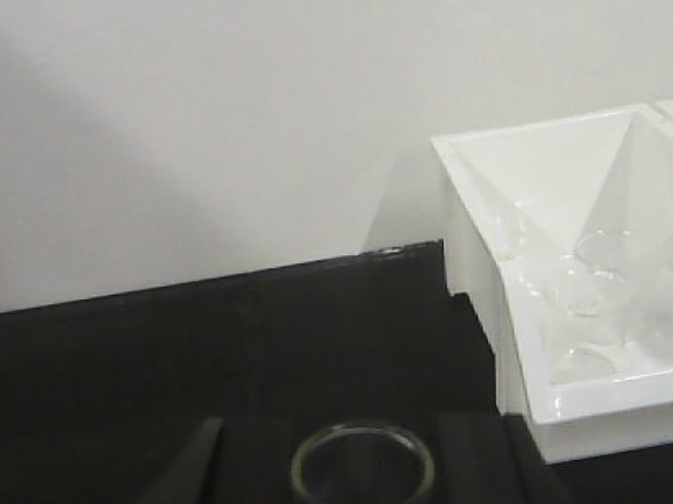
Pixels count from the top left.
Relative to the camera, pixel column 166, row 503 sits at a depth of 9.2cm.
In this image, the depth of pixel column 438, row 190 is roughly 64.5cm.
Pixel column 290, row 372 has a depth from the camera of 54.4cm.
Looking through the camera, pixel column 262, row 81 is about 58.9cm away.
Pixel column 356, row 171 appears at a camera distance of 63.0cm.
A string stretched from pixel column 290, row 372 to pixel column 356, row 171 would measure 17.4cm.
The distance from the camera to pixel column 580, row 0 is 58.1cm.
